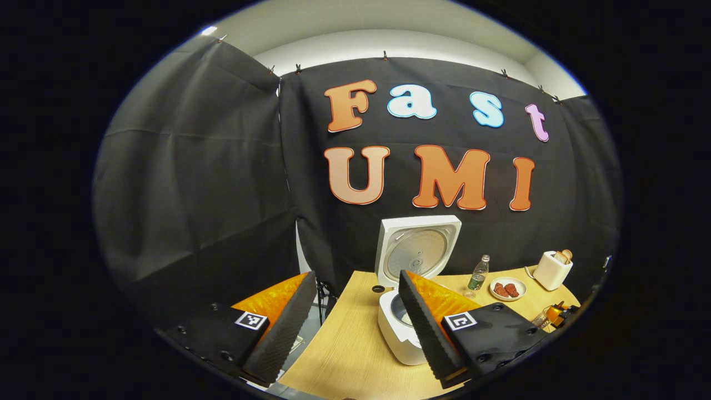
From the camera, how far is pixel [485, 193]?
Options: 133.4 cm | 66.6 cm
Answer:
66.6 cm
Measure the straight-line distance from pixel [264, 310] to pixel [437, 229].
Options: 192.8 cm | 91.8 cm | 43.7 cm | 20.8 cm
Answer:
43.7 cm
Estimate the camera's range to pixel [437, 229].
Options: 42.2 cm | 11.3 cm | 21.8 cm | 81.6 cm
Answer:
42.2 cm
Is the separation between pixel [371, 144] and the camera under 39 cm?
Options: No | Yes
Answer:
No
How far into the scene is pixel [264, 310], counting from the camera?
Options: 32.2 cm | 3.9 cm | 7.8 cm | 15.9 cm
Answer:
7.8 cm
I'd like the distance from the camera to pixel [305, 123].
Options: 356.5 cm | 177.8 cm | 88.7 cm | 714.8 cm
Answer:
88.7 cm
